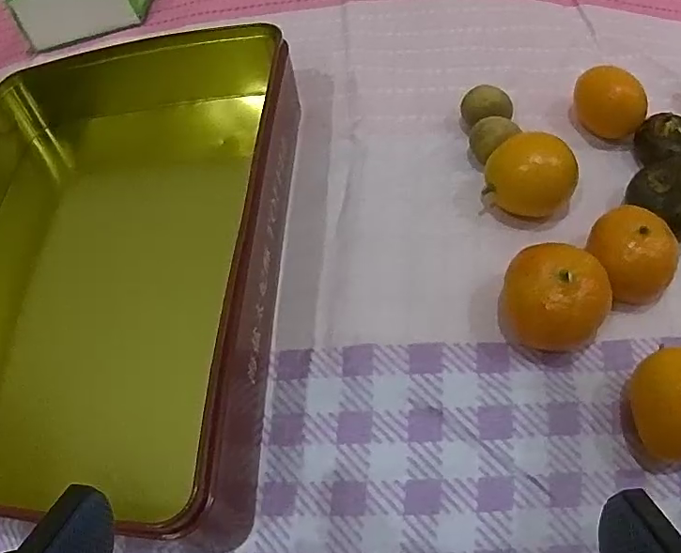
<question>What depth does the camera see pixel x=427, y=360 at? Answer in a sentence.</question>
<answer>I'd estimate 8.4 inches.</answer>
<question>What's the distance between pixel x=21, y=373 and pixel x=344, y=299? Answer in a sentence.</question>
<answer>I get 5.9 inches.</answer>
<question>Tell me the distance from the viewpoint to pixel x=21, y=373. Tell me briefly.</question>
<answer>Around 9.1 inches.</answer>
<question>Quick one: depth of pixel x=546, y=379? Tell me briefly.</question>
<answer>8.0 inches.</answer>
<question>is pixel x=606, y=62 behind pixel x=344, y=299 depth-wise
Reply YES or NO.</question>
<answer>YES</answer>
<question>If you measured straight from pixel x=628, y=50 to pixel x=606, y=62 with a ruler, what would you get? Tell me briefly.</question>
<answer>Around 0.9 inches, point to point.</answer>
<question>What's the camera depth reading for pixel x=628, y=50? Tell me briefly.</question>
<answer>About 11.9 inches.</answer>
<question>Estimate the distance that separates pixel x=427, y=360 and pixel x=546, y=379. Tell me briefly.</question>
<answer>About 1.8 inches, straight-line.</answer>
